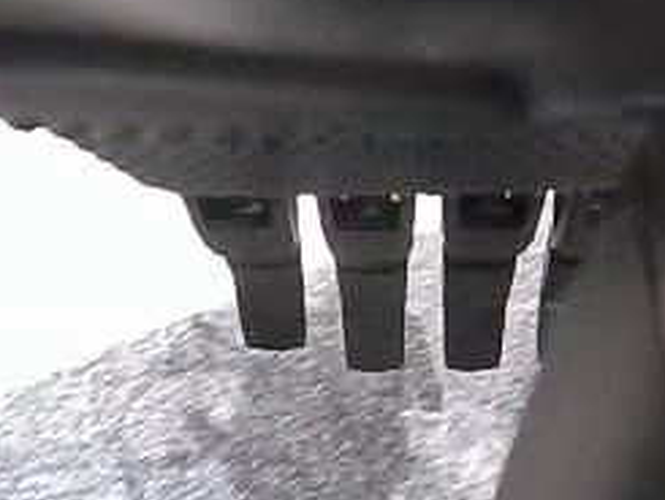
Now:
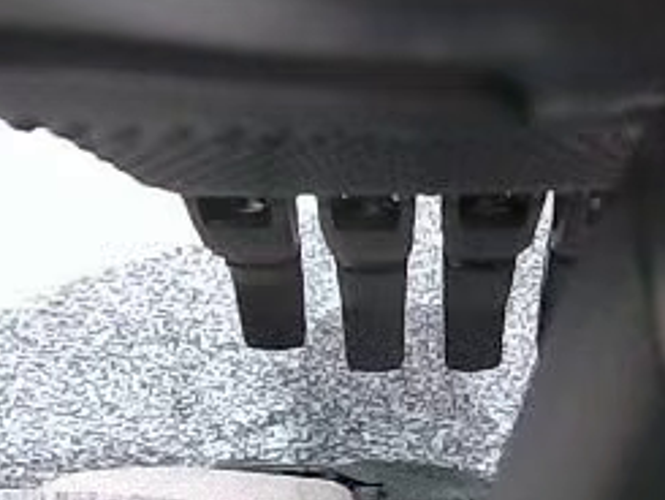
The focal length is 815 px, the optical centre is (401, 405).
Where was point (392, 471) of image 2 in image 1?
out of view
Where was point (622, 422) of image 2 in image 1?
on the gripper
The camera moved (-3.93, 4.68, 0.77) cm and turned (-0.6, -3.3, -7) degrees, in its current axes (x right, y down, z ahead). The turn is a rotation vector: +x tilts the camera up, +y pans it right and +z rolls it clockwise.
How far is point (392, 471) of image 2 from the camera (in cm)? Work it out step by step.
Same point in image 1: out of view, so can't triangulate
Estimated depth ≈ 46.9 cm
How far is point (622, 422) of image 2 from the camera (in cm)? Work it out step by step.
Same point in image 1: it moves with the camera, so can't triangulate
Estimated depth ≈ 6.2 cm
